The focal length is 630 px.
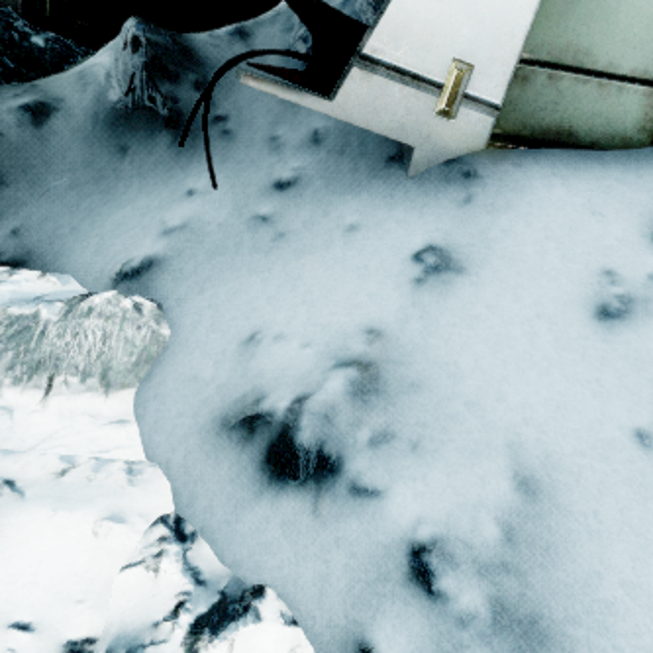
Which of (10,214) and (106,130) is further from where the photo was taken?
(106,130)

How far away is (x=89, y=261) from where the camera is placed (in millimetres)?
3359

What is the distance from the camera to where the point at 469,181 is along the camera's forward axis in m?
2.85

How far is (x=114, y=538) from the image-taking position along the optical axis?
2.03m

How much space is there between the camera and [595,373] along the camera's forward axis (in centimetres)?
202

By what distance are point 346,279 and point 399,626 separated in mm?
1373

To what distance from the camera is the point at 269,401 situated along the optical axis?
2.17 meters

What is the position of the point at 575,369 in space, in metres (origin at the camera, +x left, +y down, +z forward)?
(-0.84, 0.14, 2.05)

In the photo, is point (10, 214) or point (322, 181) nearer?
point (322, 181)

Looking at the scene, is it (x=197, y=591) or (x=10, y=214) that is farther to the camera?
(x=10, y=214)

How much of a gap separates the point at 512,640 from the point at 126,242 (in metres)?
2.62

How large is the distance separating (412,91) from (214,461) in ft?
5.81

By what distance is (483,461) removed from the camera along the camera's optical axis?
186 cm

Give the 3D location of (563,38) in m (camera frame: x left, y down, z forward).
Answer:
(-1.12, -1.36, 2.72)

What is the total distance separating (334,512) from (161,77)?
3.06m

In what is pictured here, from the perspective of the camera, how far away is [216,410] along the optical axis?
235 centimetres

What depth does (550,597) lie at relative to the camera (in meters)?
1.58

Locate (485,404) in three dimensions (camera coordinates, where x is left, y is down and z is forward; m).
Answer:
(-0.52, 0.25, 2.02)

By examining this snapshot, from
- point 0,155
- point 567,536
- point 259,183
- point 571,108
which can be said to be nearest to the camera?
point 567,536

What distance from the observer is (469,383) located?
2.10 m

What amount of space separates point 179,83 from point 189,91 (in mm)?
88

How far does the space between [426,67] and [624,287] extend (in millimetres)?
1312

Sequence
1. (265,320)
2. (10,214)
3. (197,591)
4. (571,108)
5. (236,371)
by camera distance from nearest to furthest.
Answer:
(197,591)
(236,371)
(265,320)
(571,108)
(10,214)
